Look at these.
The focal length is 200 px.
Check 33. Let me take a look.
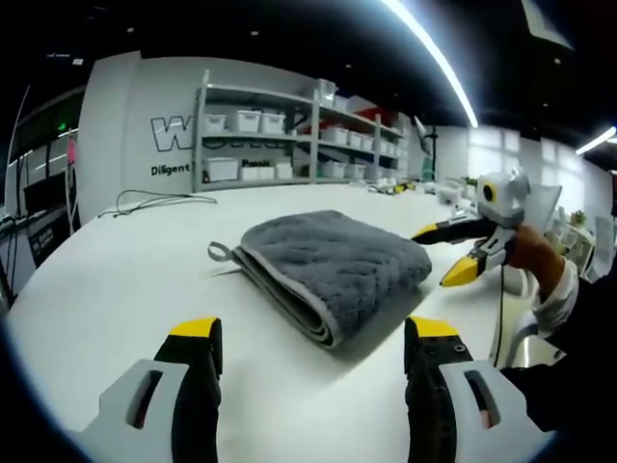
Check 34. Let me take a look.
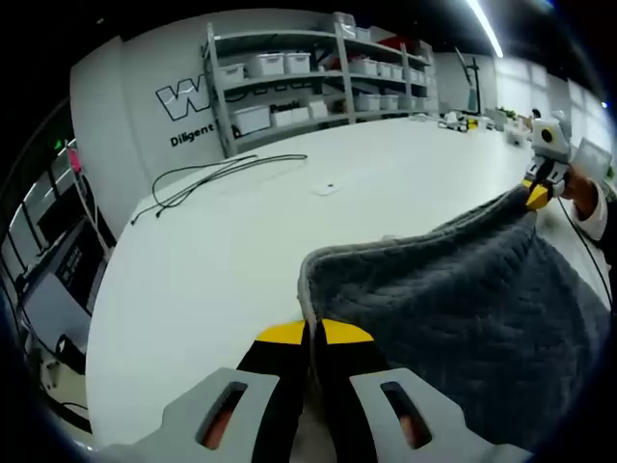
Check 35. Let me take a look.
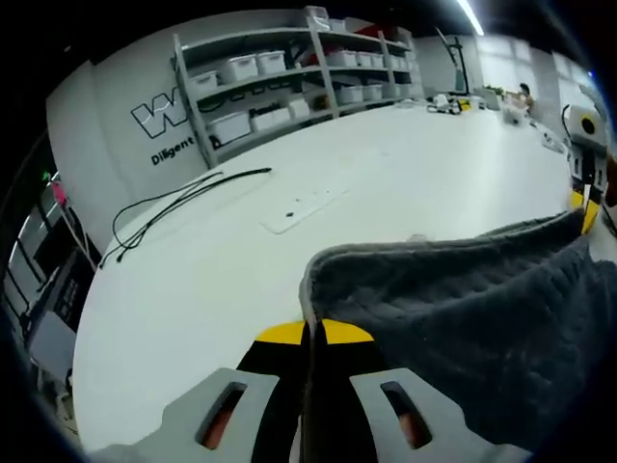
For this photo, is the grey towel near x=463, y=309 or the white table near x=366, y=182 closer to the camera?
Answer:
the grey towel
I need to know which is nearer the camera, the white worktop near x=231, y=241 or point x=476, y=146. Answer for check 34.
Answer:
the white worktop near x=231, y=241
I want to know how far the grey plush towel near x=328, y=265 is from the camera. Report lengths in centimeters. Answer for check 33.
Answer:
approx. 16.6cm
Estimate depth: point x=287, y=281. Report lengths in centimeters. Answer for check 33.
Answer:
approx. 15.6cm
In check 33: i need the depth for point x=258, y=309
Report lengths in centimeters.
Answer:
approx. 18.6cm
